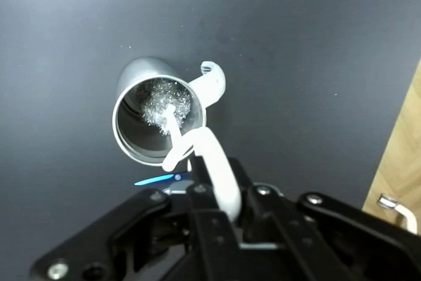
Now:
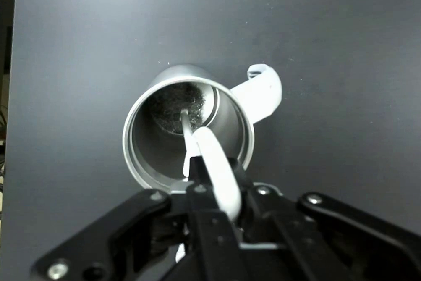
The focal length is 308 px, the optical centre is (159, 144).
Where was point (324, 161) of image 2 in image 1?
[262, 122]
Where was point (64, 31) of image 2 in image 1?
[32, 23]
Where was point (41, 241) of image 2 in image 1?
[27, 215]
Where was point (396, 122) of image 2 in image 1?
[314, 86]
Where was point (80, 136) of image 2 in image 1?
[55, 117]
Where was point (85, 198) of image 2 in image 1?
[65, 171]
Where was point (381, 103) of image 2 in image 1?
[302, 71]
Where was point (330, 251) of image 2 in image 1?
on the gripper
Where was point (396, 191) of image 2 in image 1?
[318, 142]
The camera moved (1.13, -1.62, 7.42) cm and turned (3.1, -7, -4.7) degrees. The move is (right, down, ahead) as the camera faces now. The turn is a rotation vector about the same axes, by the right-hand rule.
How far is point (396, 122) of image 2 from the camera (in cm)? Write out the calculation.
In image 1: (314, 86)
Lens distortion: small
With the camera's turn undone = (314, 86) rotated by (-3.1, 7, 4.7) degrees = (367, 115)
Parallax in x = 367 - 396 = -29 px
Pixels from centre = 367 - 159 = 208 px
Depth = (focal length × move right - pixels from centre × move ahead) / parallax = (308 × 1.13 - 208 × 7.42) / (-29) = (348.04 - 1543.36) / (-29) = -1195.32 / (-29) = 41.2 cm
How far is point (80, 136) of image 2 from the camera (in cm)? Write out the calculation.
In image 1: (55, 117)
Lens distortion: small
With the camera's turn undone = (55, 117) rotated by (-3.1, 7, 4.7) degrees = (98, 128)
Parallax in x = 98 - 80 = 18 px
Pixels from centre = 98 - 159 = -61 px
Depth = (focal length × move right - pixels from centre × move ahead) / parallax = (308 × 1.13 - (-61) × 7.42) / 18 = (348.04 - (-452.62)) / 18 = 800.66 / 18 = 44.5 cm
